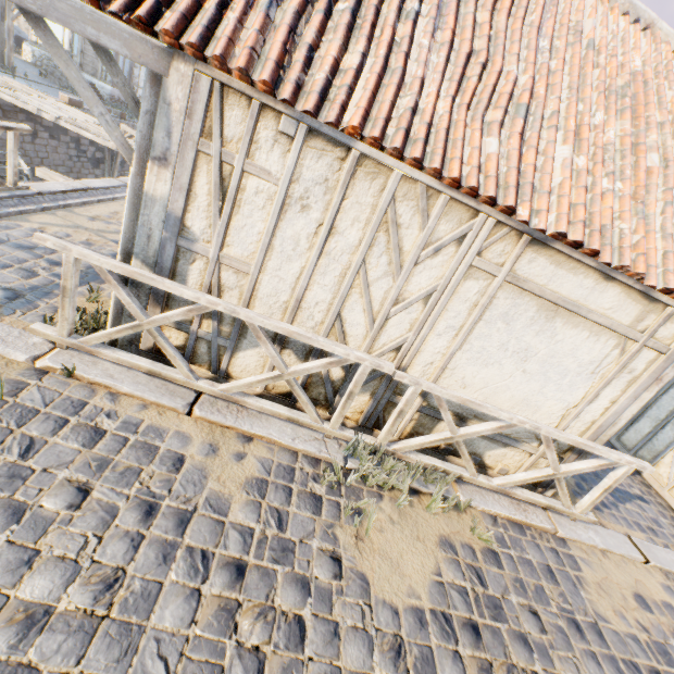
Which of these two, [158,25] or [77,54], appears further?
[77,54]

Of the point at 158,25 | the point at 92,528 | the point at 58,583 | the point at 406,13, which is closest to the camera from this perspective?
the point at 58,583

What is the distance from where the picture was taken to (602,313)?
361 cm

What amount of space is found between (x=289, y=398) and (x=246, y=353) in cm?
75

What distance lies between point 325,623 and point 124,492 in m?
1.76

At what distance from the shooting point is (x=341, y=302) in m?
3.58

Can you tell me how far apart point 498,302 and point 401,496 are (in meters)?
2.27

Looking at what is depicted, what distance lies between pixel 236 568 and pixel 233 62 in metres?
3.78

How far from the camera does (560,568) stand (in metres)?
3.81

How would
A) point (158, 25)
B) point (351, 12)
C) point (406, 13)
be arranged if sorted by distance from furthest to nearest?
point (406, 13) → point (351, 12) → point (158, 25)

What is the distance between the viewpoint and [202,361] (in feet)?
13.0

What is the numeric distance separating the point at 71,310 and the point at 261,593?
119 inches

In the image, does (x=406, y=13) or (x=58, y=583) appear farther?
(x=406, y=13)

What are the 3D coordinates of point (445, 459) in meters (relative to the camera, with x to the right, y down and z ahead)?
(1.41, 1.59, 4.49)

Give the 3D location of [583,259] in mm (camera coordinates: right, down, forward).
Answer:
(2377, -748, 3321)

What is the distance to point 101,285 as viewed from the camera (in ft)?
16.0

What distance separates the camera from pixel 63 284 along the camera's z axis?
10.6 feet

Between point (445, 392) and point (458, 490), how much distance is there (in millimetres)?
1349

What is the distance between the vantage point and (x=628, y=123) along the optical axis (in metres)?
3.89

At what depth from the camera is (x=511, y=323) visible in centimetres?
368

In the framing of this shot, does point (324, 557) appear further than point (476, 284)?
No

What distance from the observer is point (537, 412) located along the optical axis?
4.19m

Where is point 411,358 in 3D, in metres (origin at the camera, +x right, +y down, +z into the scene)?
(0.83, 0.24, 3.85)
